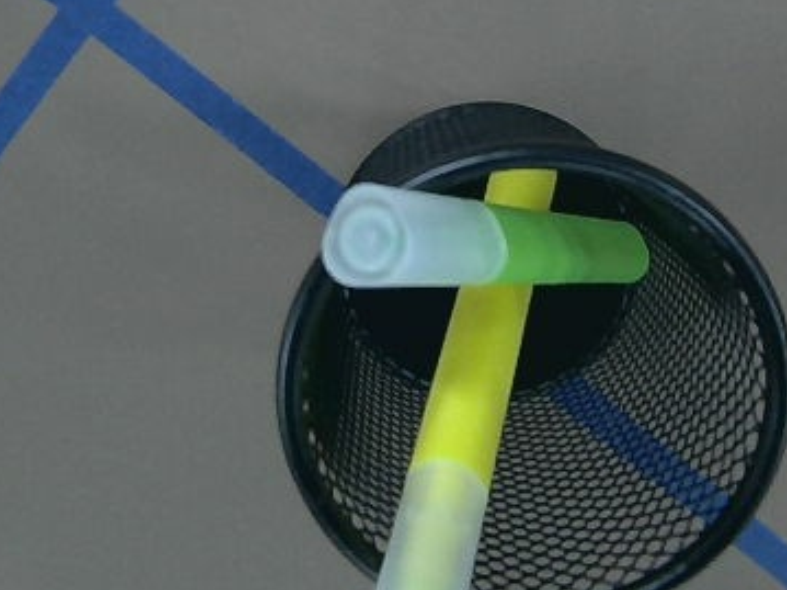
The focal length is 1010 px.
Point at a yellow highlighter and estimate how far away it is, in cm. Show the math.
Pixel: (424, 580)
Edge pixels: (409, 474), (488, 491)
Apparent span = sqrt((488 - 409)^2 + (491 - 474)^2) = 81 px
Real span: about 1.4 cm
Distance from the camera = focal length * real span / apparent span = 1010 * 1.4 / 81 = 17.5 cm
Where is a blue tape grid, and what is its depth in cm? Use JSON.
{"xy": [88, 14], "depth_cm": 25.9}
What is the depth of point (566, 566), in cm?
20.2
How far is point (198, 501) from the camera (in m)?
0.281
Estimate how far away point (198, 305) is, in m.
0.272
